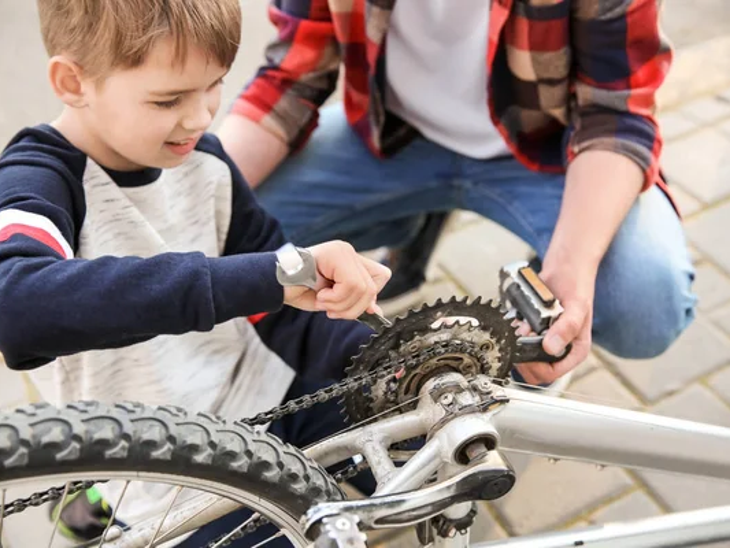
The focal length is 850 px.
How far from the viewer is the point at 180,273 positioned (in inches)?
30.0

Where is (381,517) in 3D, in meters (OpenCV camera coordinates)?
(0.01, 0.22, 0.76)

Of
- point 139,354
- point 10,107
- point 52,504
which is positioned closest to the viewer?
point 139,354

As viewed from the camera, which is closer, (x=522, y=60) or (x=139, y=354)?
(x=139, y=354)

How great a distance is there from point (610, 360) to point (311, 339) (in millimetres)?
845

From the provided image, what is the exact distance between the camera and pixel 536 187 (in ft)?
4.59

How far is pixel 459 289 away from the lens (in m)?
1.91

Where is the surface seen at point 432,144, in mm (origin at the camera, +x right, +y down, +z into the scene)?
(117, -226, 1478)

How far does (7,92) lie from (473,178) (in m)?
1.60

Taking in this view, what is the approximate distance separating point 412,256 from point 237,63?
104cm

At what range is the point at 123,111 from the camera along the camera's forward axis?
0.90 meters

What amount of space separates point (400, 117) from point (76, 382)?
2.35 feet

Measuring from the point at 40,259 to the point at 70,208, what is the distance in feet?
0.48

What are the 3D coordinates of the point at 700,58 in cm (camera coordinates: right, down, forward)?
(101, -65, 253)

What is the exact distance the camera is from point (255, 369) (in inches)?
46.6

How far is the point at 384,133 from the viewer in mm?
1467

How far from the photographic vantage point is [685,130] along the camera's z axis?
230 cm

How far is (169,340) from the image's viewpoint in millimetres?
1074

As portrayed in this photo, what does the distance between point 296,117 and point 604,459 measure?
2.61 feet

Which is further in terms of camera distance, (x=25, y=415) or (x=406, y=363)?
(x=406, y=363)

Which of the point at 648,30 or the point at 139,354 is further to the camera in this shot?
the point at 648,30

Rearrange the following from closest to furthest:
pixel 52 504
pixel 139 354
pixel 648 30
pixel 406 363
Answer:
pixel 406 363, pixel 139 354, pixel 648 30, pixel 52 504

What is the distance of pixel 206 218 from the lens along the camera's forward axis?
108 centimetres
